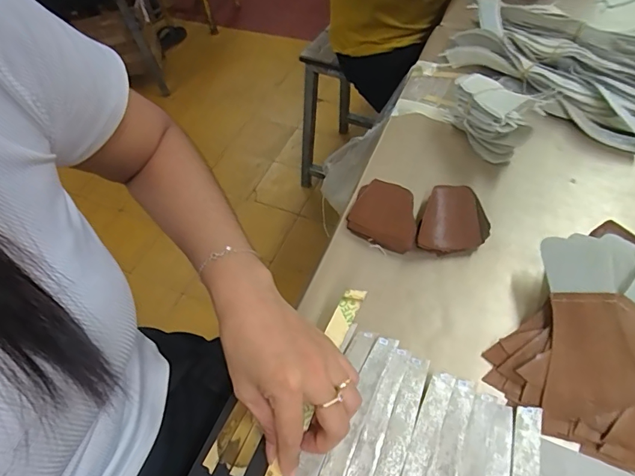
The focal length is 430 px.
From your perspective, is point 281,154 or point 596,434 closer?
point 596,434

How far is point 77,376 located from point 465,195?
40.0 cm

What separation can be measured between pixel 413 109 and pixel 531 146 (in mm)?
158

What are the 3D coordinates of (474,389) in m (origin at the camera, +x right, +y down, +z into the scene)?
(0.130, 0.126, 0.356)

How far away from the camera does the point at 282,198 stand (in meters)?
1.496

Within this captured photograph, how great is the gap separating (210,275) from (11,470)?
16.5 centimetres

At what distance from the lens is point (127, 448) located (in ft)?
1.087

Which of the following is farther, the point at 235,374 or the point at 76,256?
the point at 235,374

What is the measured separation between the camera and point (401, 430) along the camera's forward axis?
32.9 cm

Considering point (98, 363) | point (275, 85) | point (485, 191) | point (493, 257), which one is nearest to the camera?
point (98, 363)

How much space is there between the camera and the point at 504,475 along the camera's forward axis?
30.7 centimetres

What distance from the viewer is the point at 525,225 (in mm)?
461

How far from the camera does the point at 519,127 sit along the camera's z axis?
1.565ft

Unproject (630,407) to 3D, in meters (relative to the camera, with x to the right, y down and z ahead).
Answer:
(0.240, 0.130, 0.330)

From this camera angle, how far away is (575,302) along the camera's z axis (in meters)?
0.360

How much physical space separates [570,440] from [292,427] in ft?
0.737

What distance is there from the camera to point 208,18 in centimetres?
212.4

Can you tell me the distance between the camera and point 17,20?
220mm

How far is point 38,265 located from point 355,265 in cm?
29.4

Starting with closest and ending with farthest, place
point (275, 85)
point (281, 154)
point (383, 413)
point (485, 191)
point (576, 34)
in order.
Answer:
point (383, 413), point (485, 191), point (576, 34), point (281, 154), point (275, 85)

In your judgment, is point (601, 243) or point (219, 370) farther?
point (219, 370)

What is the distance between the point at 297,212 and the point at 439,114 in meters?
0.896

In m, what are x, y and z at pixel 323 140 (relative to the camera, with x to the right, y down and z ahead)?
(0.023, -0.385, 1.706)
